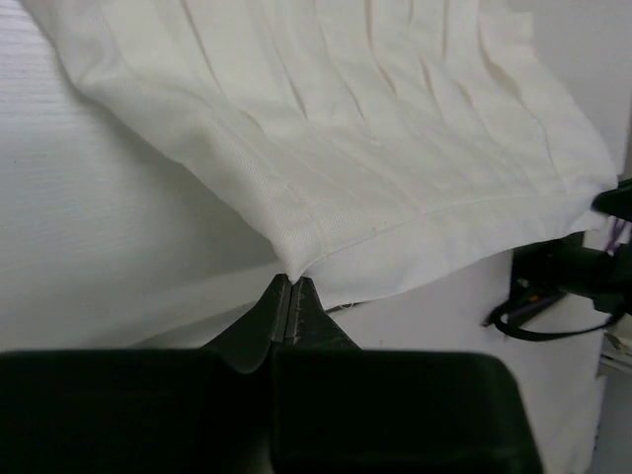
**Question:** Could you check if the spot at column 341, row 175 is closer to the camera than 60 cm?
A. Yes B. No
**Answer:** A. Yes

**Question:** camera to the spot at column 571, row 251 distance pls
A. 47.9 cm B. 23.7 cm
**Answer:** A. 47.9 cm

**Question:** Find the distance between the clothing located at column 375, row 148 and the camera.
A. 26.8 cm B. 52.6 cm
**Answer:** A. 26.8 cm

